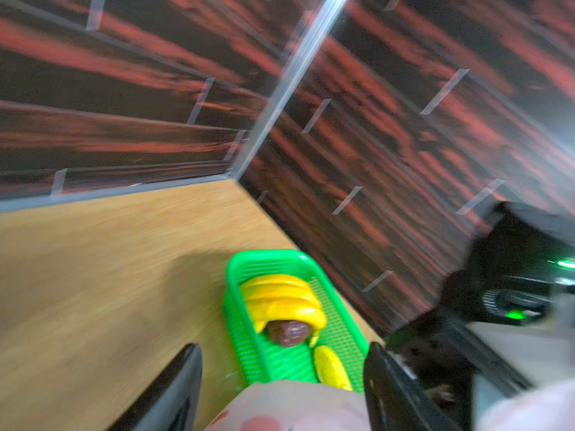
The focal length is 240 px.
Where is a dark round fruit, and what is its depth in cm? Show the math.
Pixel: (286, 333)
Edges: (267, 333), (309, 333)
Span in pixels = 309 - 267 = 42 px
Physical span ≈ 8.1 cm
Distance from the camera = focal length × physical span / span in pixels = 240 × 8.1 / 42 = 46.3 cm
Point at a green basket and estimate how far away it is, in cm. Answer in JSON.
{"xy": [251, 265], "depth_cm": 48.1}
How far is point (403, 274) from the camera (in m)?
0.698
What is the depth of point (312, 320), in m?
0.451
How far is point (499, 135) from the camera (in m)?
0.548
